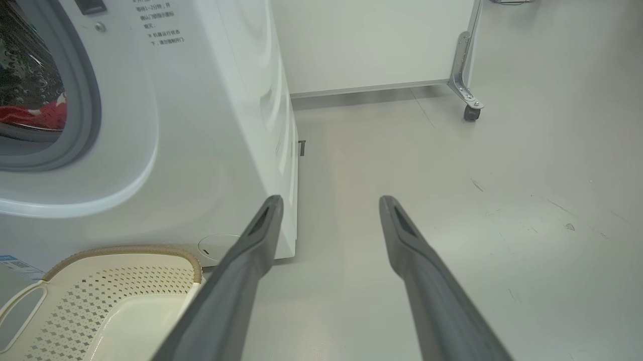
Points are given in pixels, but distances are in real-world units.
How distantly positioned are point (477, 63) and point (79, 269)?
1489 mm

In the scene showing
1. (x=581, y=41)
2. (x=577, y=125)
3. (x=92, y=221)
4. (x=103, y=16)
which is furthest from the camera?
(x=581, y=41)

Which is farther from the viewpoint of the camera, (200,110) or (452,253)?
(452,253)

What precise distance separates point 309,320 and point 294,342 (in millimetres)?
41

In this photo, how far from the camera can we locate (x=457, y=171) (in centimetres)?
64.2

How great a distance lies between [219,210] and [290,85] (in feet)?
2.032

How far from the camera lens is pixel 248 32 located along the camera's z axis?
0.341 m

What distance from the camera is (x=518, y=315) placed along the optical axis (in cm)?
39.9

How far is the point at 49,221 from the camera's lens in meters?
0.352

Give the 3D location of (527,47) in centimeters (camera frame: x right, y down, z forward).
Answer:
(103.5, -75.3, 118.2)

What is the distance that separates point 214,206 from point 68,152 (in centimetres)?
18.1

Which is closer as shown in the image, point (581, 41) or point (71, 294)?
point (71, 294)

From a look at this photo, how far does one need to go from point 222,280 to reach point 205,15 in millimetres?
230

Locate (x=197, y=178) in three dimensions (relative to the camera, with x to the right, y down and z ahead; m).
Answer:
(-0.157, -0.026, 0.315)

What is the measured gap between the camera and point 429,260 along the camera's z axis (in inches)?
3.18

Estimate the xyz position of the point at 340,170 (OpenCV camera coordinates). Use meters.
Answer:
(0.055, -0.077, 0.689)

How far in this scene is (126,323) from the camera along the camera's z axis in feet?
1.460

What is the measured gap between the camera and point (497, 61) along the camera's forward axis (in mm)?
1087

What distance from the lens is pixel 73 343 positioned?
0.388 metres

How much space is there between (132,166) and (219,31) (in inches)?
8.02

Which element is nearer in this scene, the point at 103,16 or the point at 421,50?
the point at 103,16

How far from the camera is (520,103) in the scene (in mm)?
833

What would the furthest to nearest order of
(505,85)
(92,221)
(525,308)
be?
(505,85) > (525,308) > (92,221)
